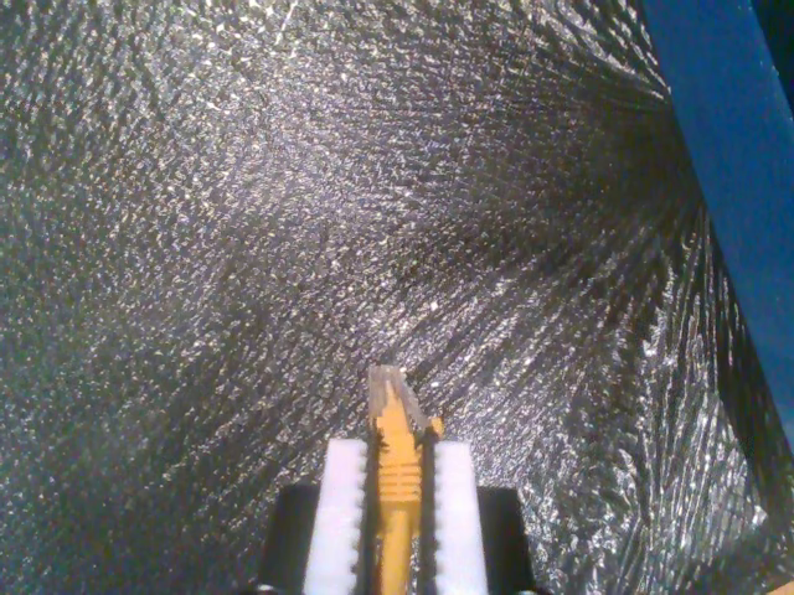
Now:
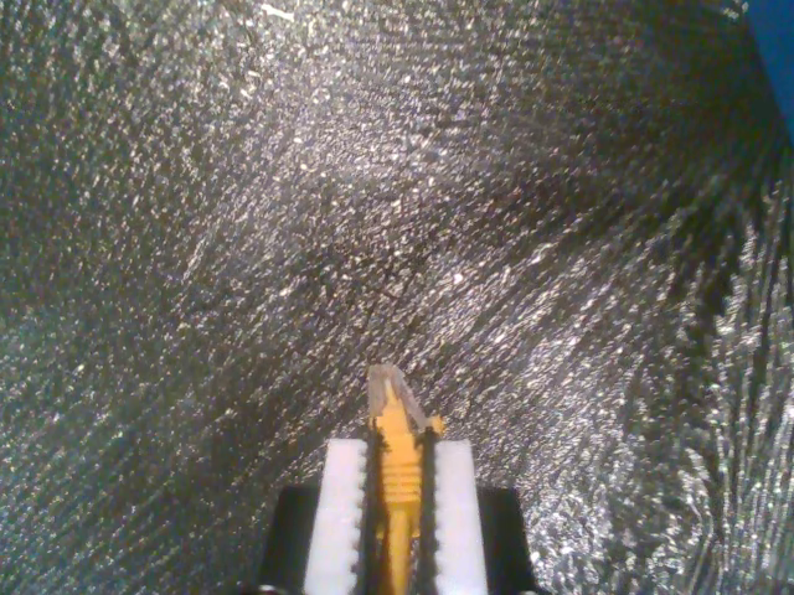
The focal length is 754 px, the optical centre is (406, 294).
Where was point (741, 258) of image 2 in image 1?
[663, 294]
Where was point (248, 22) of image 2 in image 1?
[262, 88]
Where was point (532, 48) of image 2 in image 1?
[497, 119]
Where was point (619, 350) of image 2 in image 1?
[566, 368]
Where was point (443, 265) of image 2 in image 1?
[422, 295]
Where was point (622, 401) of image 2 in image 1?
[567, 410]
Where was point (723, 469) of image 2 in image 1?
[649, 466]
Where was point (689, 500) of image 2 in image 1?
[621, 491]
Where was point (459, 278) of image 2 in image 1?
[435, 306]
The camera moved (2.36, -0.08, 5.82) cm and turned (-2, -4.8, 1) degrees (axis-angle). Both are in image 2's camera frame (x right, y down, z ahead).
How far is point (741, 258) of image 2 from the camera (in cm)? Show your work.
Same point in image 1: (663, 294)
Lens distortion: small
With the camera's turn undone = (663, 294) rotated by (2, 4.8, -1) degrees = (736, 262)
Disparity in x = 736 - 741 = -5 px, too small to triangulate
Depth by eye ≈ 31.3 cm
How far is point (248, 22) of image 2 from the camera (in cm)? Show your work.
Same point in image 1: (262, 88)
Lens distortion: small
With the camera's turn undone = (262, 88) rotated by (2, 4.8, -1) degrees = (322, 64)
Disparity in x = 322 - 248 = 74 px
Pixels from centre = 322 - 406 = -84 px
Depth = (focal length * move right - pixels from centre * move ahead) / disparity = (754 * 2.36 - (-84) * 5.82) / 74 = (1779.44 - (-488.88)) / 74 = 2268.32 / 74 = 30.7 cm
